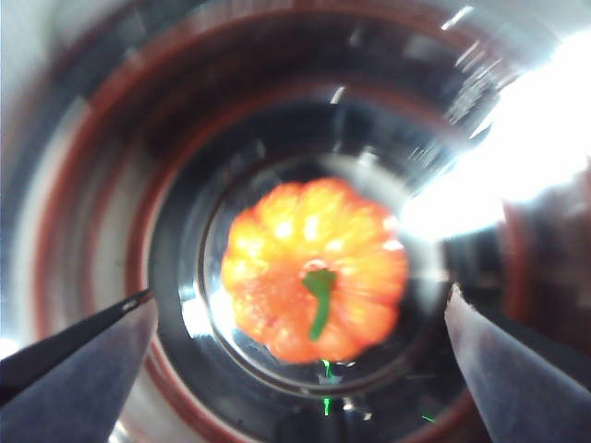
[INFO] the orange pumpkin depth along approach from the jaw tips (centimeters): 3
